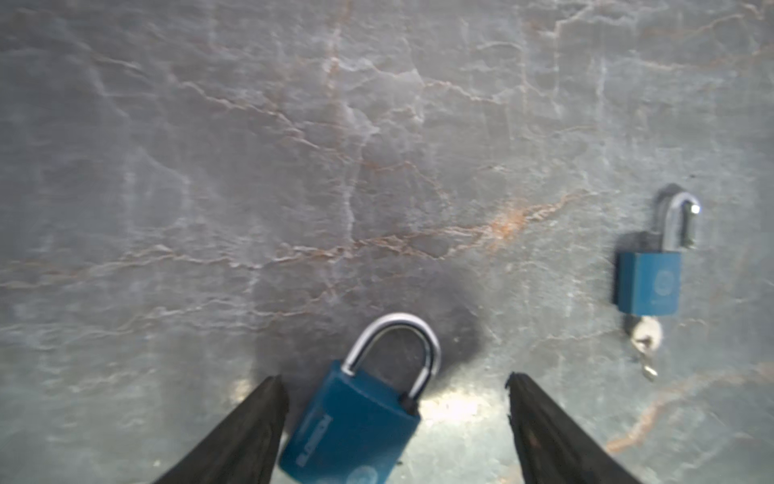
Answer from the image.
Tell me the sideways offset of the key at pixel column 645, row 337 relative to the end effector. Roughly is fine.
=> Right: 11 cm.
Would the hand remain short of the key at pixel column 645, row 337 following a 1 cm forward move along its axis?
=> Yes.
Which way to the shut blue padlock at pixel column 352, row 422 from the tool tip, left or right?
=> Left.
